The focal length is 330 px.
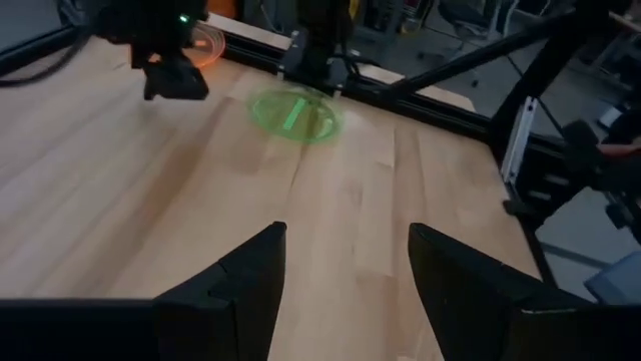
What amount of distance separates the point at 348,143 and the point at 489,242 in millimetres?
243

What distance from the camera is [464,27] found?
3.195m

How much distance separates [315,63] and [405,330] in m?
0.454

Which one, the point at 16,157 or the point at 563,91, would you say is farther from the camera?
the point at 563,91

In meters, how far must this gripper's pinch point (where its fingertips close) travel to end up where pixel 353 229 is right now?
0.282

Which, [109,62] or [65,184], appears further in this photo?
[109,62]

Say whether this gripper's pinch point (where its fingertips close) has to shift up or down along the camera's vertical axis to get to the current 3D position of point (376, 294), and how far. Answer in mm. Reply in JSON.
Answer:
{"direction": "down", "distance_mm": 95}

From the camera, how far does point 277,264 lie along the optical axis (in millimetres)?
91

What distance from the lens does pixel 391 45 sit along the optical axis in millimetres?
3119

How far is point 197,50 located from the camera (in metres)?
0.569

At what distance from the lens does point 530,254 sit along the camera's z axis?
44.1 centimetres

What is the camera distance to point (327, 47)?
559 millimetres

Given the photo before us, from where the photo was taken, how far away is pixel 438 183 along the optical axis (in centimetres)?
49.8

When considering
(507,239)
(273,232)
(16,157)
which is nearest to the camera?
(273,232)

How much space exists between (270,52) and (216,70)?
4.81 inches

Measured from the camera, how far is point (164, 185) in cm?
35.9

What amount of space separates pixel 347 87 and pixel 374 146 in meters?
0.151

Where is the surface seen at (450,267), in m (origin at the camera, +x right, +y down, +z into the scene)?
(0.031, 0.020, 0.078)

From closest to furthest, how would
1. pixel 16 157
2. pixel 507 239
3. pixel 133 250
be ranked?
pixel 133 250
pixel 16 157
pixel 507 239

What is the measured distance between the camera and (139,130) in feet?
1.335

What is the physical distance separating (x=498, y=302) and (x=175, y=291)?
6.2 centimetres

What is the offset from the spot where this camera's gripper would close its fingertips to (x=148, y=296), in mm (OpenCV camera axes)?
(-158, 76, 164)

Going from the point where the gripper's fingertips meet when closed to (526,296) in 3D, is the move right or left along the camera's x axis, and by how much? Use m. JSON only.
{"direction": "right", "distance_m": 0.028}

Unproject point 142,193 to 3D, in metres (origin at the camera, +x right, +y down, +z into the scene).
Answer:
(-0.192, 0.010, 0.344)

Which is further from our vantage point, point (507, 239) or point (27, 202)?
point (507, 239)

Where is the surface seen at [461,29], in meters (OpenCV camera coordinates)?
(1.391, -1.547, 3.231)

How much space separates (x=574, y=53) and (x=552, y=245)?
1.780m
